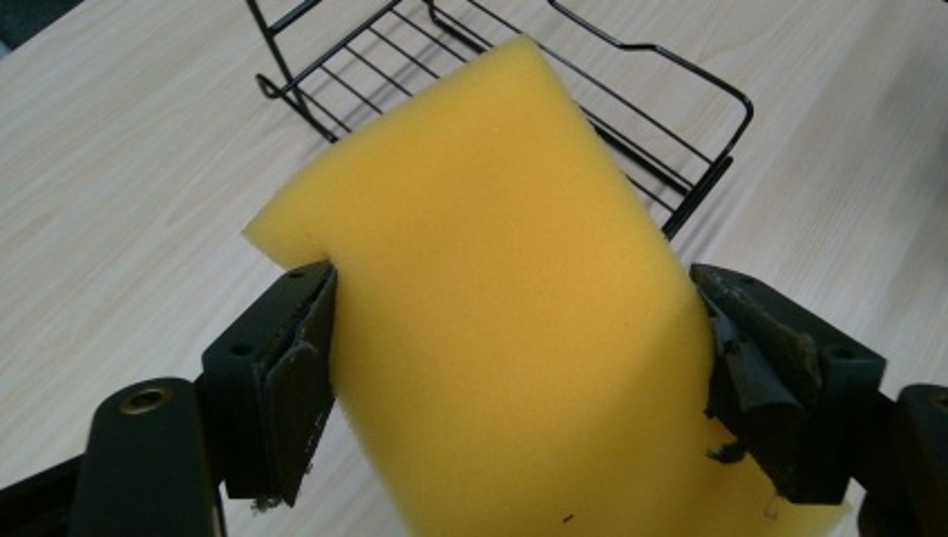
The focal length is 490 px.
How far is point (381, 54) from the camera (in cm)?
30.1
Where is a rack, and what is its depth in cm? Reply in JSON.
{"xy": [412, 39], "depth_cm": 30.5}
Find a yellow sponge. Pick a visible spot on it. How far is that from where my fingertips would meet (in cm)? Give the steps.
Where the fingertips would meet: pixel (515, 301), depth ~ 11.4 cm
Yellow sponge: pixel (522, 343), depth ~ 9.0 cm
Forward = object depth - fingertip depth = 9.0 - 11.4 = -2.4 cm
Right of the fingertips ~ -0.1 cm
Down from the fingertips ~ 0.6 cm
Total distance = sqrt(forward**2 + right**2 + down**2) = sqrt((-2.4)**2 + (-0.1)**2 + 0.6**2) = 2.5 cm
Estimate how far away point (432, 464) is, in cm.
8.7
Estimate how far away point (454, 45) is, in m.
0.303
